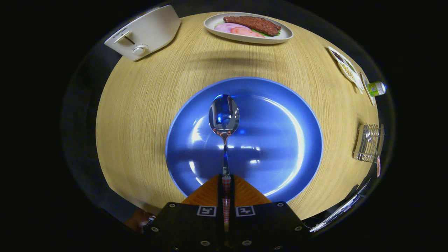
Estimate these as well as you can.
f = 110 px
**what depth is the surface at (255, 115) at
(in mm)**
It's roughly 147 mm from the lens.

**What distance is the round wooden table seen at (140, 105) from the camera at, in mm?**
The round wooden table seen at (140, 105) sits about 168 mm away.

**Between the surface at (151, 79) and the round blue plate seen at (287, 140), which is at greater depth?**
The surface at (151, 79) is the farther one.

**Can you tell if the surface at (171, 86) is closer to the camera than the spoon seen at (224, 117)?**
Nope.

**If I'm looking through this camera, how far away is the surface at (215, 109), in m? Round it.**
I'd say 0.13 m.

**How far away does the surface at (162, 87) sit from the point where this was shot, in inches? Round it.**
About 6 in.

